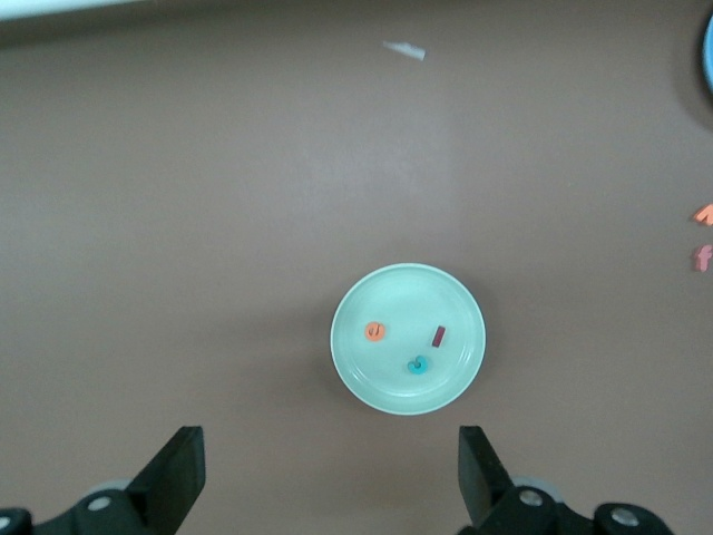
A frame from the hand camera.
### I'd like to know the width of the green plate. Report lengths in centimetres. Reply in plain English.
My estimate is 19.6 cm.

